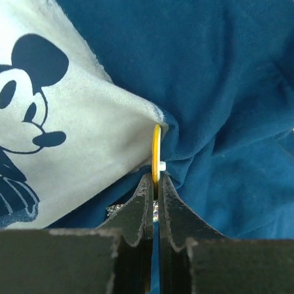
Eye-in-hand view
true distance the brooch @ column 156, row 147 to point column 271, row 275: 109mm
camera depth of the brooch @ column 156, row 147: 138mm
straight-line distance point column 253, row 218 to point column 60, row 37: 162mm
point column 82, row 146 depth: 151mm
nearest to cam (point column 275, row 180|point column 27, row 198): point column 27, row 198
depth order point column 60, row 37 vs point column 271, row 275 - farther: point column 60, row 37
